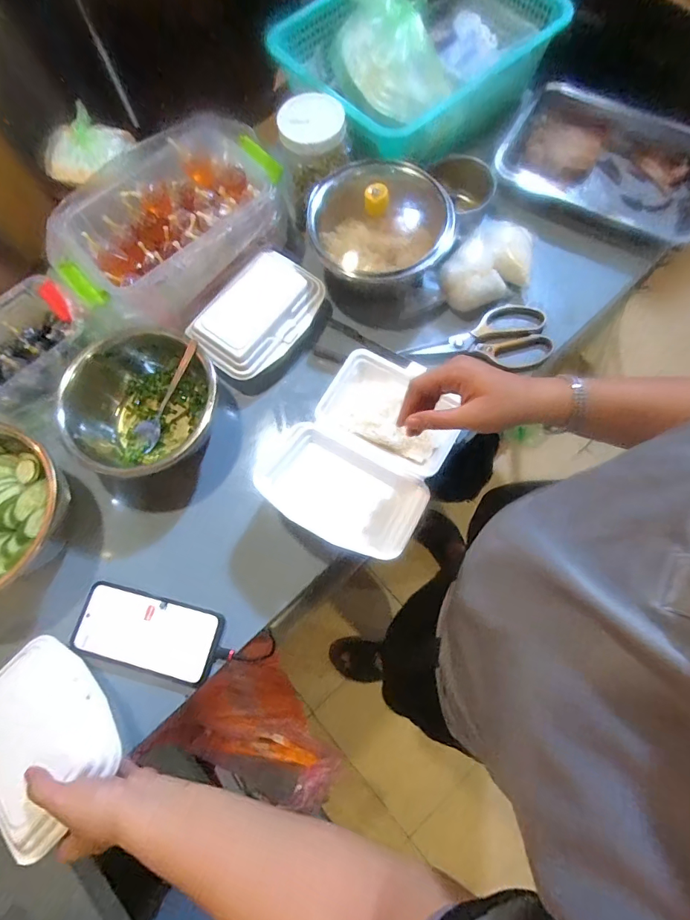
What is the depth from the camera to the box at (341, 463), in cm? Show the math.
Edge pixels: (419, 368), (329, 545)
True size across the line of sight: about 24.5 cm
Size in pixels = sqrt((419 - 329)^2 + (545 - 368)^2) = 199 px
Focal length: about 430 px
Distance from the camera = focal length * true size / size in pixels = 430 * 24.5 / 199 = 52.9 cm
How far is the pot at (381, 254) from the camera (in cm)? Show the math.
Edge pixels: (384, 161), (384, 329)
True size across the line of sight: about 23.2 cm
Size in pixels = 329 - 161 = 168 px
Distance from the camera = focal length * true size / size in pixels = 430 * 23.2 / 168 = 59.4 cm
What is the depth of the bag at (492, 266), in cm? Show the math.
Edge pixels: (486, 219), (486, 306)
True size across the line of sight: about 12.4 cm
Size in pixels = 306 - 219 = 87 px
Distance from the camera = focal length * true size / size in pixels = 430 * 12.4 / 87 = 61.3 cm
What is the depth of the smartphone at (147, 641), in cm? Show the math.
Edge pixels: (79, 617), (215, 656)
True size across the line of sight: about 17.0 cm
Size in pixels = sqrt((215 - 79)^2 + (656 - 617)^2) = 141 px
Distance from the camera = focal length * true size / size in pixels = 430 * 17.0 / 141 = 51.8 cm
